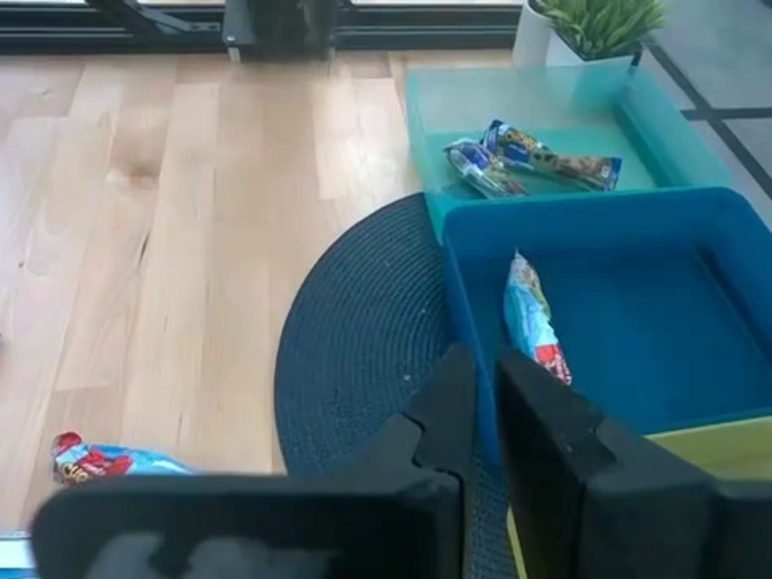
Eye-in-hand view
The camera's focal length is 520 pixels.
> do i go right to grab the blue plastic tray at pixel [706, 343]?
yes
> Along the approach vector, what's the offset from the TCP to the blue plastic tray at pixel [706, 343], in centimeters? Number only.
29
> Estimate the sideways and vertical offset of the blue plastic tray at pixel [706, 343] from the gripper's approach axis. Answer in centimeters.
right 22; down 14
